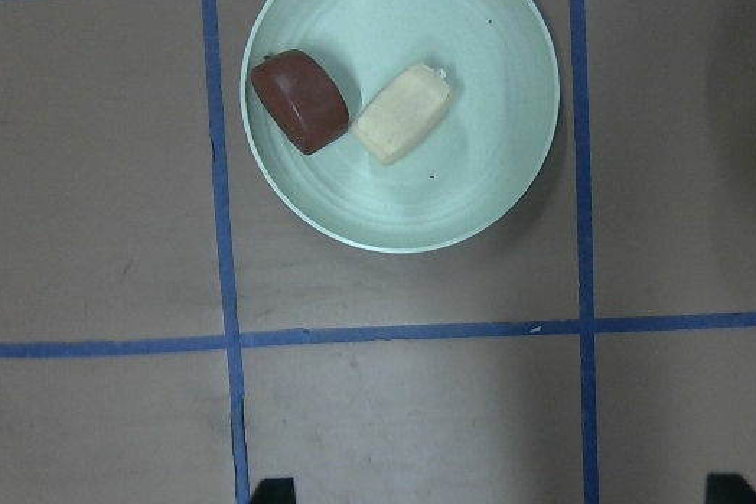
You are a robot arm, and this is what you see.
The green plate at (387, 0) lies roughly 13.9 inches from the fingertips.
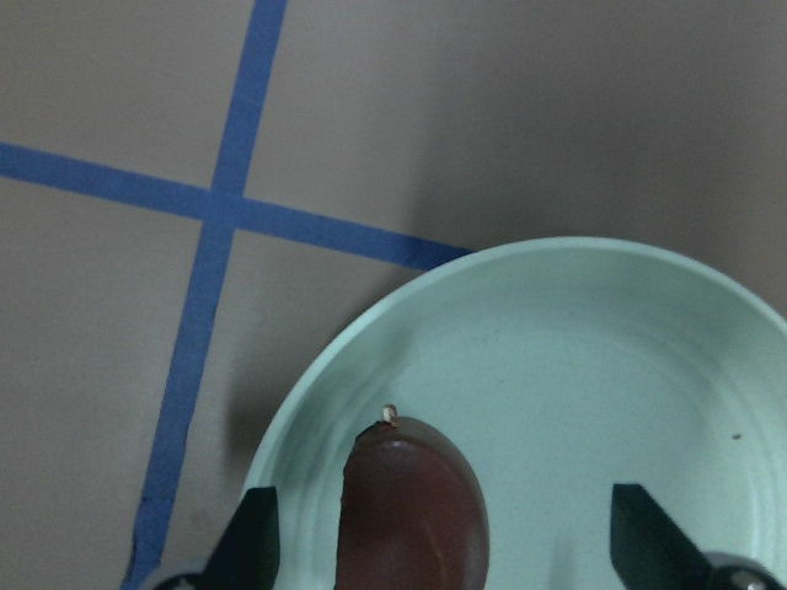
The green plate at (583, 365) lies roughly 2.6 inches from the fingertips.
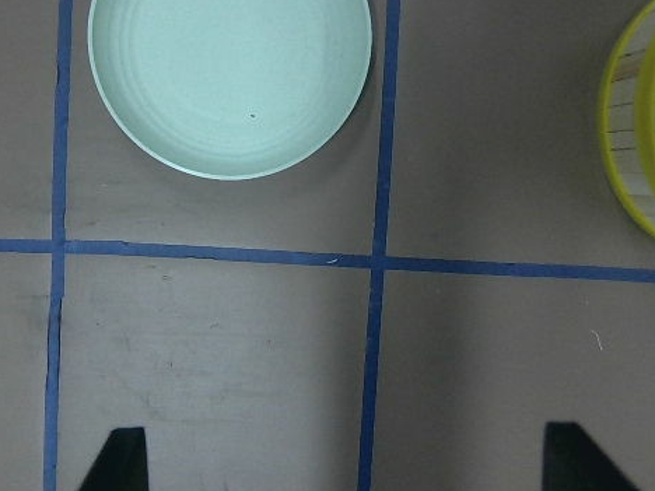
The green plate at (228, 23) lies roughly 14.7 inches from the fingertips.
